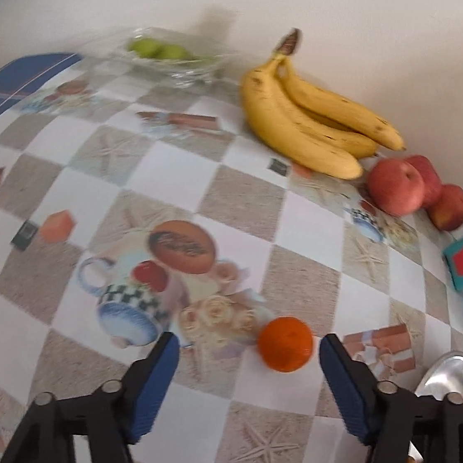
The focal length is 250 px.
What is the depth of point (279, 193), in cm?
22.4
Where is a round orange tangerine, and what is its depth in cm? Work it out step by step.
Position in the image: (285, 344)
Edges: (285, 316), (285, 373)
Size in the image = 373 - 316 = 57 px
Actual size ≈ 3.6 cm
Distance = focal length · actual size / size in the image = 250 · 3.6 / 57 = 15.8 cm
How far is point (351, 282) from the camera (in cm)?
21.2
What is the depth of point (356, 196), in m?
0.27
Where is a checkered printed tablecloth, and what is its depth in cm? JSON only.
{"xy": [160, 176], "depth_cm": 19.5}
